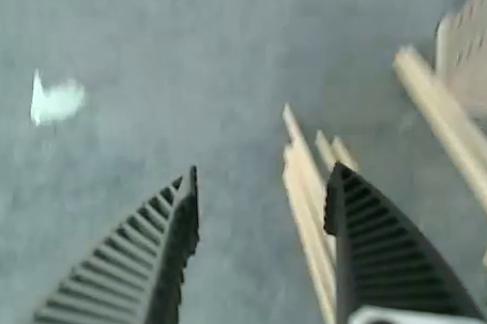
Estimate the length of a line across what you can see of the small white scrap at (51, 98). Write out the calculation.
Real size: about 4.0 cm
Edge pixels: (32, 97), (85, 102)
Apparent size = sqrt((85 - 32)^2 + (102 - 97)^2) = 53 px
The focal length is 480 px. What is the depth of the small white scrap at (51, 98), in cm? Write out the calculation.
Depth = focal length * real size / apparent size = 480 * 4.0 / 53 = 36.2 cm
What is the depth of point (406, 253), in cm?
9.3
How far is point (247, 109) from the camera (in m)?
0.34
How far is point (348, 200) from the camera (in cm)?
11.2
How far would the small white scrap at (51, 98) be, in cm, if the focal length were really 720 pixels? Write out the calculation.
Depth = focal length * real size / apparent size = 720 * 4.0 / 53 = 54.3 cm
